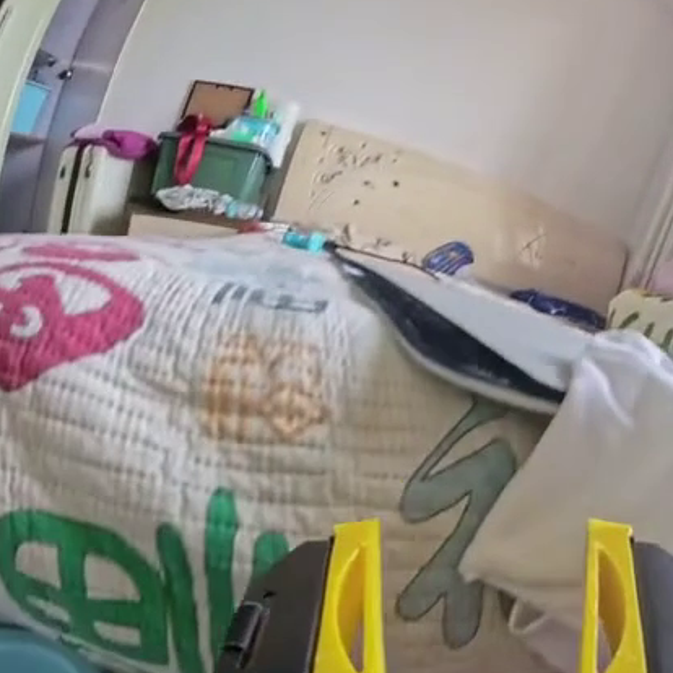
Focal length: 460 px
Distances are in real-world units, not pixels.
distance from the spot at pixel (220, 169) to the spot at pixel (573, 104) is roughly two hundred eighty-four centimetres
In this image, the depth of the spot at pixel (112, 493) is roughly twenty-eight centimetres.
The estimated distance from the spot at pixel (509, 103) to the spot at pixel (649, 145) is one hundred thirty-seven centimetres.
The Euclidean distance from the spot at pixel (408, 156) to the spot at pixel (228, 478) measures three hundred seventy-six centimetres.
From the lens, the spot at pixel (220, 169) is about three hundred twenty-three centimetres away.
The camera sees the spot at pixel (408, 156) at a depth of three hundred sixty-eight centimetres.
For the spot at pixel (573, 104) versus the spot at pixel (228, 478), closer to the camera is the spot at pixel (228, 478).
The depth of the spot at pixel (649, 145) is three hundred fifty-eight centimetres.
